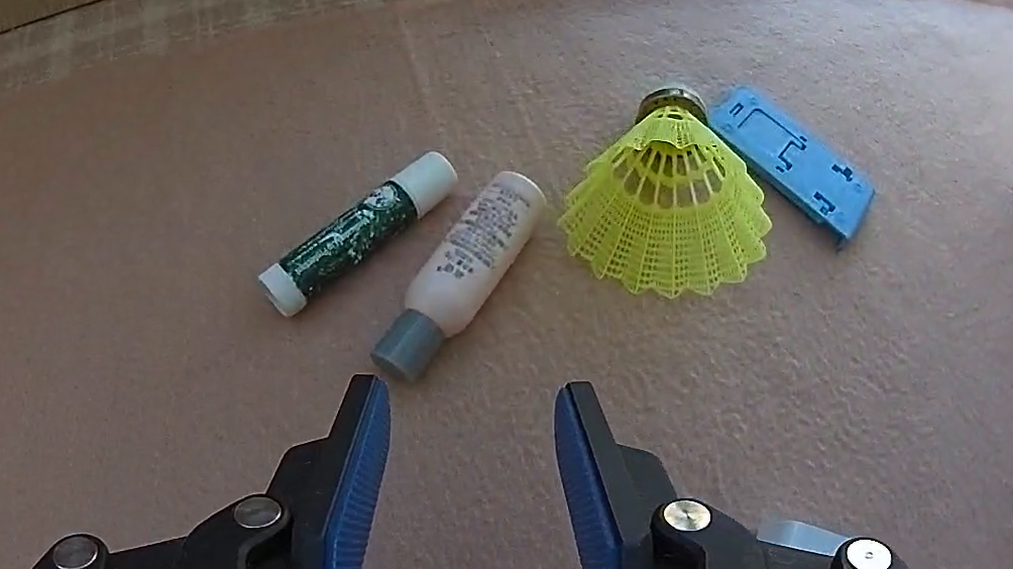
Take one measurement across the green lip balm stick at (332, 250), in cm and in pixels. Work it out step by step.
Actual span ≈ 7.1 cm
Opposite edges: (270, 299), (448, 161)
Span in the image = √((448 − 270)² + (299 − 161)²) = 225 px
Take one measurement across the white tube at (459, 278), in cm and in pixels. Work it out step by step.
Actual span ≈ 2.0 cm
Opposite edges: (431, 258), (487, 298)
Span in the image = √((487 − 431)² + (298 − 258)²) = 69 px
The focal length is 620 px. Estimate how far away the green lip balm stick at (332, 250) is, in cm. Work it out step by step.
Depth = focal length × actual span ÷ span in the image = 620 × 7.1 ÷ 225 = 19.6 cm
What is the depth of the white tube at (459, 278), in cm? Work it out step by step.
Depth = focal length × actual span ÷ span in the image = 620 × 2.0 ÷ 69 = 18.0 cm
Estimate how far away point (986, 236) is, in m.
0.231
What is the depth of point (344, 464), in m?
0.084
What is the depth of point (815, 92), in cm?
26.0
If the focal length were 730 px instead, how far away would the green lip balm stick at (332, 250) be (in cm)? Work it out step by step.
Depth = focal length × actual span ÷ span in the image = 730 × 7.1 ÷ 225 = 23.0 cm
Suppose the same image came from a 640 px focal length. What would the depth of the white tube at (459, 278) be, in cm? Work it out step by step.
Depth = focal length × actual span ÷ span in the image = 640 × 2.0 ÷ 69 = 18.6 cm
